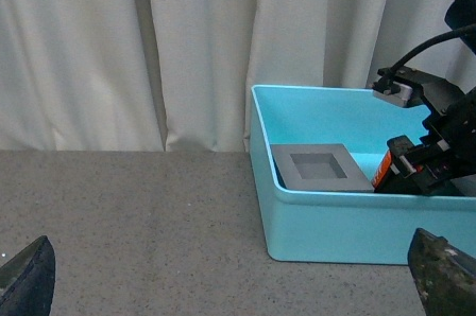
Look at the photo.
Q1. Under 8 inches from my fingertips to the box at pixel column 310, row 225? Return a boolean.
A1. False

